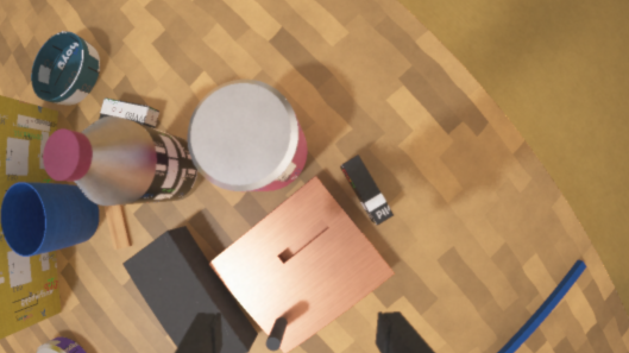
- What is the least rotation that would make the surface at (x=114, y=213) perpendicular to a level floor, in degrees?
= 88
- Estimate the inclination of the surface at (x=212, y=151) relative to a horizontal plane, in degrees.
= 0
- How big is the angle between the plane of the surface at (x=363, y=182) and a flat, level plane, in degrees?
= 1
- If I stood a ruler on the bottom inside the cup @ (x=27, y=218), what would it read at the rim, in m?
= 0.09
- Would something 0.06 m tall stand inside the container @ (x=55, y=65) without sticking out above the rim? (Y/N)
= N
